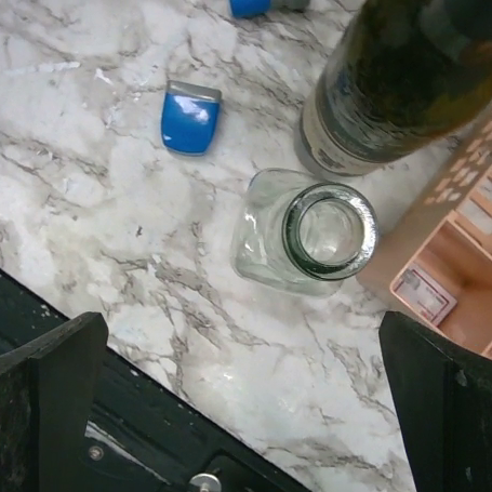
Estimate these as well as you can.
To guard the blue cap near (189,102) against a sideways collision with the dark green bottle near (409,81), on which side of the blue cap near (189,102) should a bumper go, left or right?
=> right
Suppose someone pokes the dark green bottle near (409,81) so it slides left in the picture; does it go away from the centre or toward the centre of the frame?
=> toward the centre
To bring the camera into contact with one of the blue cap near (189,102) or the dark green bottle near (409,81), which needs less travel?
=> the dark green bottle
